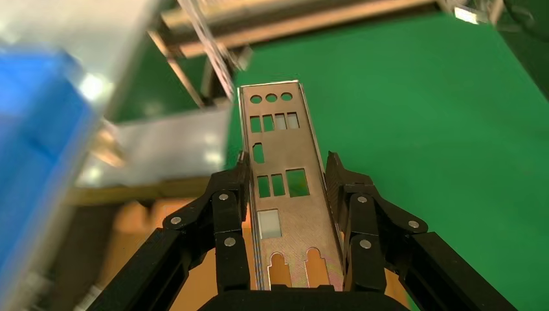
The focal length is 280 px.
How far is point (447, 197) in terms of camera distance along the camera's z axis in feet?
1.44

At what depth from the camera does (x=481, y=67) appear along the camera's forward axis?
22.01 inches

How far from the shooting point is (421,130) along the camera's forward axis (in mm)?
515

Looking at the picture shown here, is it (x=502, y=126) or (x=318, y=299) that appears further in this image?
(x=502, y=126)

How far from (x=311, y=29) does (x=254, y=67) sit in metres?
0.30

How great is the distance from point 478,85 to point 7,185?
73.2 centimetres

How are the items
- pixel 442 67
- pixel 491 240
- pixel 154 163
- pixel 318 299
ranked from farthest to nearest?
1. pixel 154 163
2. pixel 442 67
3. pixel 491 240
4. pixel 318 299

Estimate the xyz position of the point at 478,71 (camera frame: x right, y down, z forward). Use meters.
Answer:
(0.405, -0.174, 0.556)

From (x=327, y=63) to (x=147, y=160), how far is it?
573 mm

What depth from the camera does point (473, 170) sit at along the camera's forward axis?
45.2cm

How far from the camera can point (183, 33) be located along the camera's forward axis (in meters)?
0.98

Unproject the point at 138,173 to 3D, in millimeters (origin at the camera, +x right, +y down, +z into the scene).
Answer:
(-394, 42, 811)

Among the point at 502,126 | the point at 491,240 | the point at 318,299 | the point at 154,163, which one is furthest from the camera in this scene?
the point at 154,163

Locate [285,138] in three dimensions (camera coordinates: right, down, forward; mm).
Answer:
(7, -14, 188)

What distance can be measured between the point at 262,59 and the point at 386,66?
0.31 m

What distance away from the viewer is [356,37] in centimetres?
69.9

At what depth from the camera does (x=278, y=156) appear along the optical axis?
0.592 ft

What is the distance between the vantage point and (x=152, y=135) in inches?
34.54

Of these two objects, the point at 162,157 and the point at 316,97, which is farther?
the point at 162,157

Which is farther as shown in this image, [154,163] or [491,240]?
[154,163]

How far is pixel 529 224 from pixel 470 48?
387 mm

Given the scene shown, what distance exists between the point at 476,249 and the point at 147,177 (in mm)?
753

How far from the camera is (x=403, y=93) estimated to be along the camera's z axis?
0.57 meters
